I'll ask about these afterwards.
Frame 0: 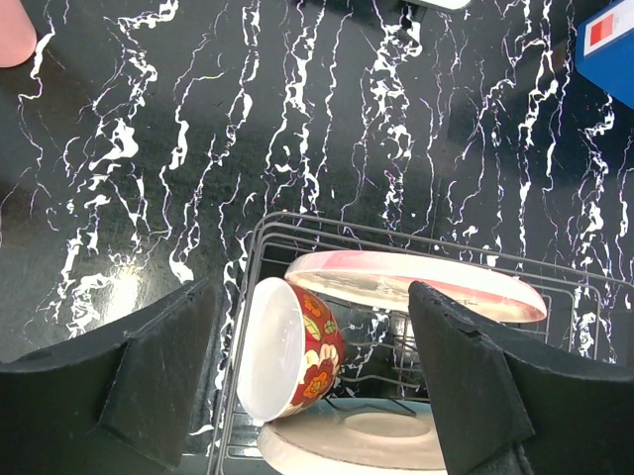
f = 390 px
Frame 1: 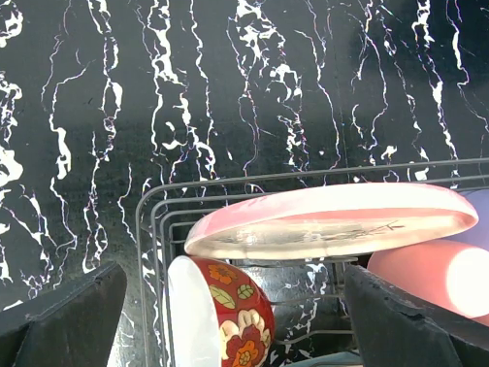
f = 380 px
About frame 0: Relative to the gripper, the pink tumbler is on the left.
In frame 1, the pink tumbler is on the right.
